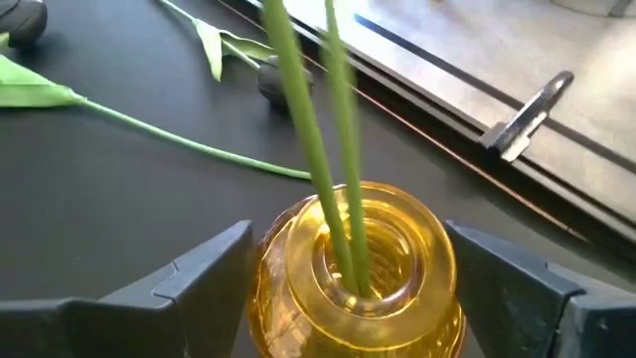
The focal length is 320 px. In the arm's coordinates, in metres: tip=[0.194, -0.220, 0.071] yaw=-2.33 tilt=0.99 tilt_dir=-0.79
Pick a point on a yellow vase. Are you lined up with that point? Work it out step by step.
Yellow vase: pixel (396, 313)
Where the gripper would land if lowered straight down: (355, 233)
Error right in the picture: about 0.007 m
Error up in the picture: about -0.029 m
Picture right, in the arm's axes = (cos(yaw), sin(yaw)) = (cos(-2.33), sin(-2.33)) = (-0.688, -0.725)
Picture up, in the arm's axes = (-sin(yaw), cos(yaw)) = (0.725, -0.688)
Move = error right * picture right + error up * picture up = 0.007 * (-0.688, -0.725) + (-0.029) * (0.725, -0.688) = (-0.026, 0.015) m
New position = tip + move = (0.194, -0.220) + (-0.026, 0.015) = (0.168, -0.205) m
Length of the move = sqrt((-0.026)^2 + 0.015^2) = 0.030 m
Lined up (within 0.02 m)? 0.030 >= 0.02, so no
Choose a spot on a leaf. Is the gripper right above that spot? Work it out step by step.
Leaf: pixel (27, 90)
Where the gripper would land if lowered straight down: (355, 233)
Error right in the picture: about -0.230 m
Error up in the picture: about 0.145 m
Picture right, in the arm's axes = (cos(yaw), sin(yaw)) = (cos(-2.33), sin(-2.33)) = (-0.688, -0.725)
Picture up, in the arm's axes = (-sin(yaw), cos(yaw)) = (0.725, -0.688)
Move = error right * picture right + error up * picture up = -0.230 * (-0.688, -0.725) + 0.145 * (0.725, -0.688) = (0.263, 0.067) m
New position = tip + move = (0.194, -0.220) + (0.263, 0.067) = (0.457, -0.153) m
Length of the move = sqrt(0.263^2 + 0.067^2) = 0.271 m
Lined up (within 0.02 m)? 0.271 >= 0.02, so no
